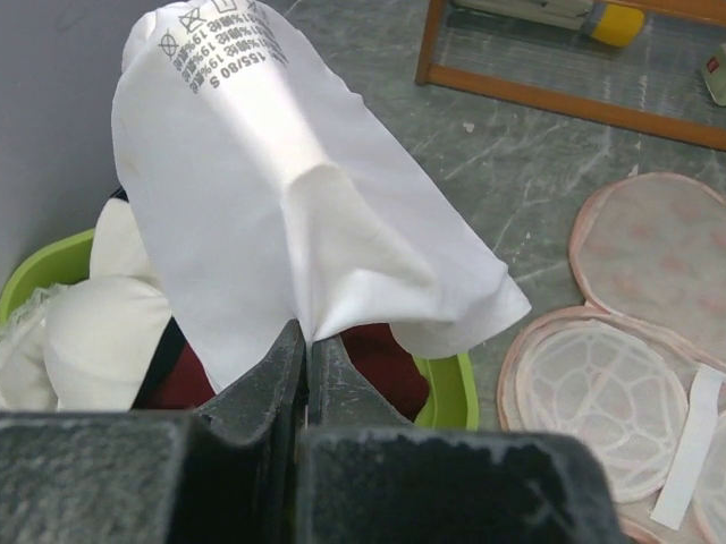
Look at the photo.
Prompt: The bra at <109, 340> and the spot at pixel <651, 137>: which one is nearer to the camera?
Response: the bra at <109, 340>

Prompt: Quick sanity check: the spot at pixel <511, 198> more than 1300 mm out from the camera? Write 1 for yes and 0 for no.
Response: 0

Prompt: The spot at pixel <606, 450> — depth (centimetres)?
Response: 43.7 cm

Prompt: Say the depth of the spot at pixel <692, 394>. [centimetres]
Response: 43.7 cm

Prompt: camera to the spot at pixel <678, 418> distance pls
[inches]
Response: 16.9 in

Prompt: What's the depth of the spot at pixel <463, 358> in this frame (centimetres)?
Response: 38.4 cm

